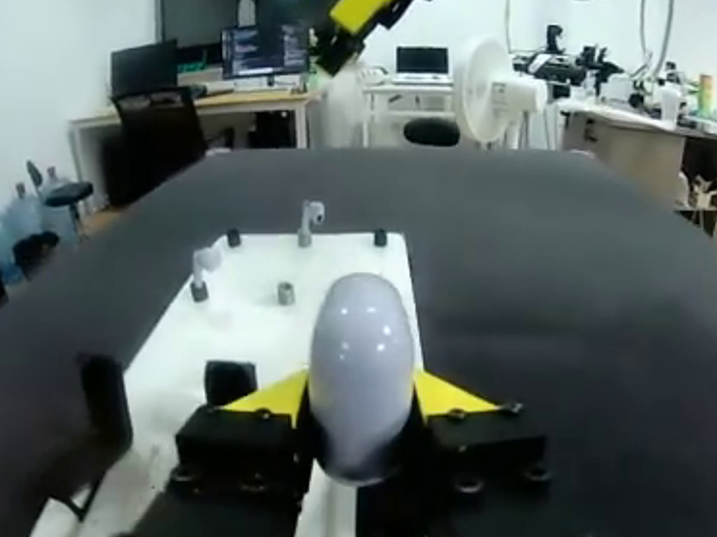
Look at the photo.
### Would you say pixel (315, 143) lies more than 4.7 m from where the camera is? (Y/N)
N

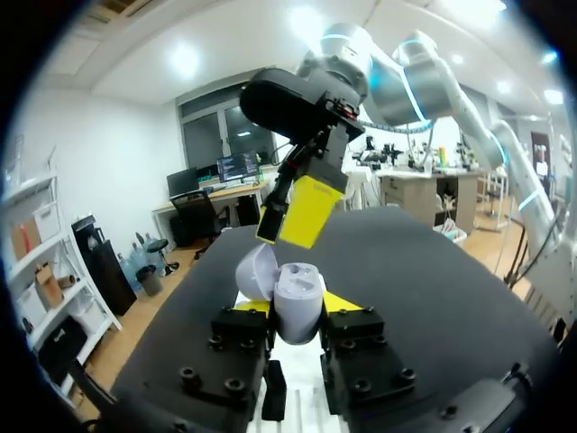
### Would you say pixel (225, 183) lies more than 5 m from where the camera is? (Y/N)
N

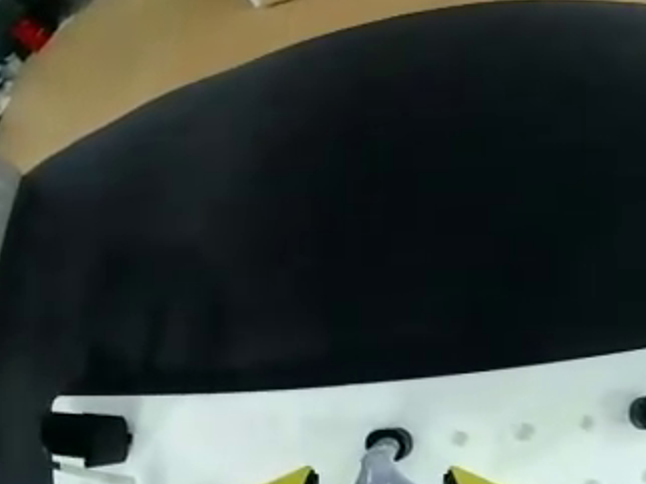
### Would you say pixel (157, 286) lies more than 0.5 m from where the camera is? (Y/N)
N

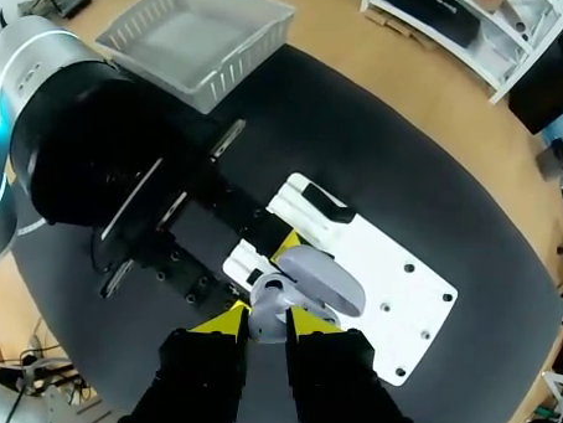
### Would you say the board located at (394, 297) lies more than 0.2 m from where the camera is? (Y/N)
Y

